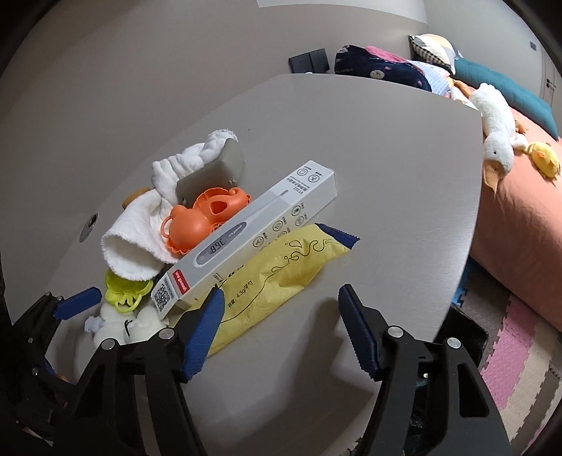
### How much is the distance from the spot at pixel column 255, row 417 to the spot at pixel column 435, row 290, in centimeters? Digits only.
14

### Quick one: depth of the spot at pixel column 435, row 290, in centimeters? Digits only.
11

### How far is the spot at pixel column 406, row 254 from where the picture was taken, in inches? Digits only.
5

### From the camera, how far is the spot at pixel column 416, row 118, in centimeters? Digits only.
21

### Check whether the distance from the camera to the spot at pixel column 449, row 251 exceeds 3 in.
Yes

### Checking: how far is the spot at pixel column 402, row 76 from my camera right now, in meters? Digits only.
0.39

